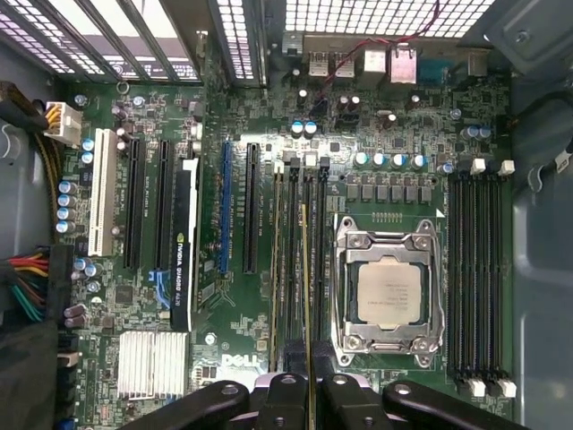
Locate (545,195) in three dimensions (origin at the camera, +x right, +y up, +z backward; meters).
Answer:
(0.170, 0.016, -0.229)

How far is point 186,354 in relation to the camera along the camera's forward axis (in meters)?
0.240

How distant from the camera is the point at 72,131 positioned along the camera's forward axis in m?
0.238

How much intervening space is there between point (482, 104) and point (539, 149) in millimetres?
53

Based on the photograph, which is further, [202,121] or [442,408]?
[202,121]

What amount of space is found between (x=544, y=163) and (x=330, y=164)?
0.453 ft

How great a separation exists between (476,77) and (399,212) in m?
0.104

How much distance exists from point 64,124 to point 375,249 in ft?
0.733

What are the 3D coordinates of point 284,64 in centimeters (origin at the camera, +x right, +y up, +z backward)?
(-0.1, 10.9, -24.9)

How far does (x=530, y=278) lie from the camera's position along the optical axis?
0.238 metres

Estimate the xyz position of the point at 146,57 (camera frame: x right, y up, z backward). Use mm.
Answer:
(-88, 101, -220)

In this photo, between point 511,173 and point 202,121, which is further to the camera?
point 511,173

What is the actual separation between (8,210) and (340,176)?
0.212 m

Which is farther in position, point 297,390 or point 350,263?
point 350,263

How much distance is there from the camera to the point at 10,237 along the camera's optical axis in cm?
21.2

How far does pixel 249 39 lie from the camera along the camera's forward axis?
19.5 cm

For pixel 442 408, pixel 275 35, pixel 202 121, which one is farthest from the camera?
pixel 275 35

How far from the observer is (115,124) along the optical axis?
25.0cm

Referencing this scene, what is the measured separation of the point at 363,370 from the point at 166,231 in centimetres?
16.7

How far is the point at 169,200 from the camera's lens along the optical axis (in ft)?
0.805

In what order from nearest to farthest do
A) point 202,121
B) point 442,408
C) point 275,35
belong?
point 442,408 → point 202,121 → point 275,35

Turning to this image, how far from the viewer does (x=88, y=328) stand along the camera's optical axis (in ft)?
0.800

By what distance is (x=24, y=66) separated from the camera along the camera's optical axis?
0.721 feet
